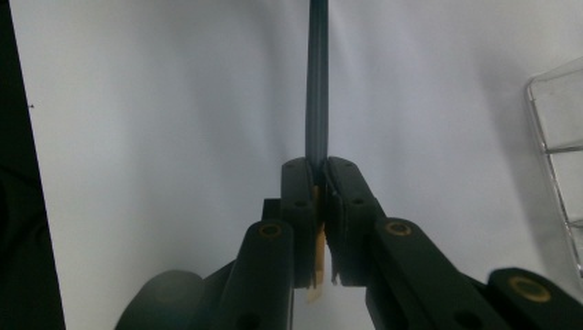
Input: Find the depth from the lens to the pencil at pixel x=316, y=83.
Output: 9 centimeters
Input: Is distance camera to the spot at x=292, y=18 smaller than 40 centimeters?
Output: yep
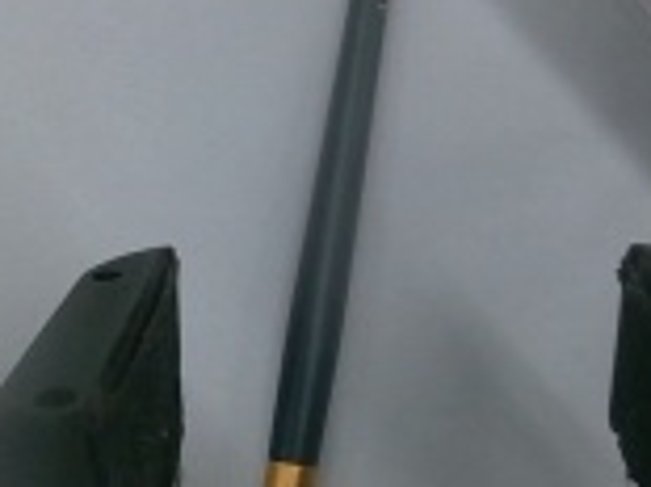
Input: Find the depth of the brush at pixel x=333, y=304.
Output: 14 centimeters
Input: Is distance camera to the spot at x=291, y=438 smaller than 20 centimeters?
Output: yep
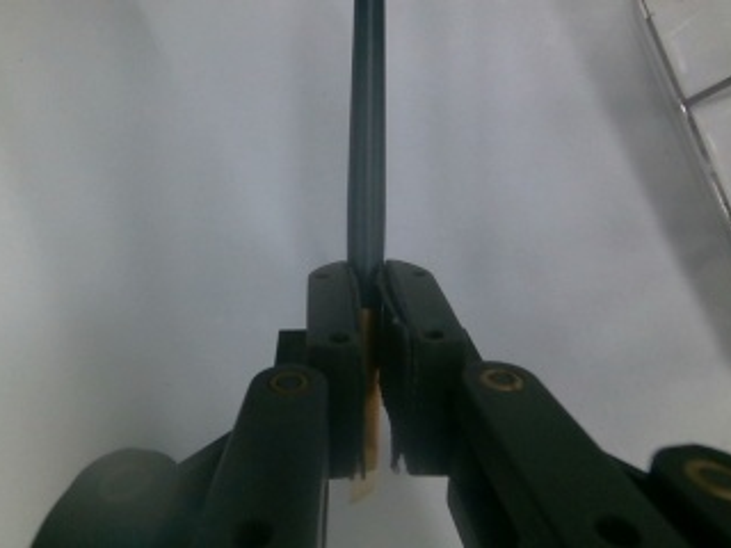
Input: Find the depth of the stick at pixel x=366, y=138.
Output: 9 centimeters
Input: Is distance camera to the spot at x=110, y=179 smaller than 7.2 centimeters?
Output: nope
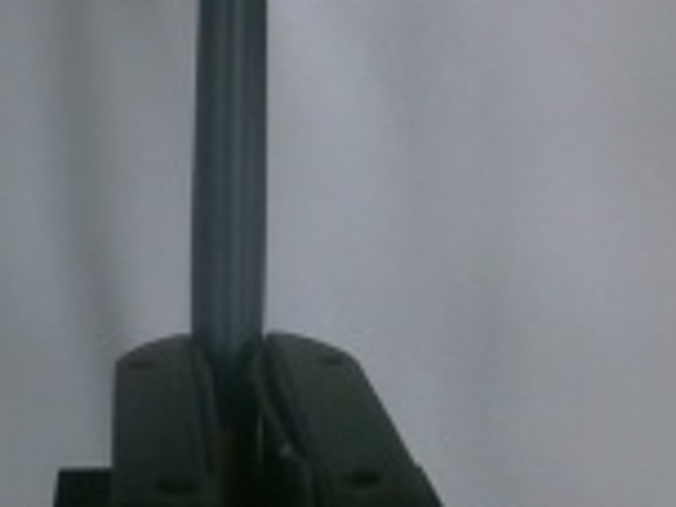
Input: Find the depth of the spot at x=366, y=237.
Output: 18 centimeters
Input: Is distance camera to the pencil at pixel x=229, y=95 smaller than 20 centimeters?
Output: yep
